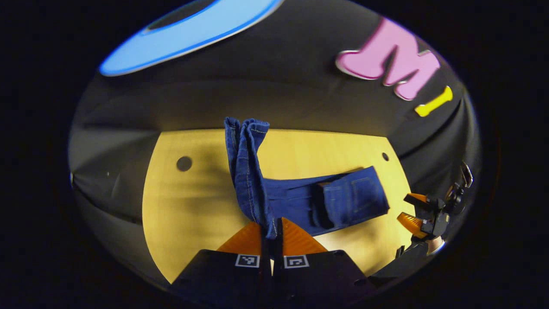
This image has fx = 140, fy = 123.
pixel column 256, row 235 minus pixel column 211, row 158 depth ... -0.291 meters
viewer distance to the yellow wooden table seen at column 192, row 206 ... 0.304 meters
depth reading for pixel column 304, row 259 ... 0.058 meters
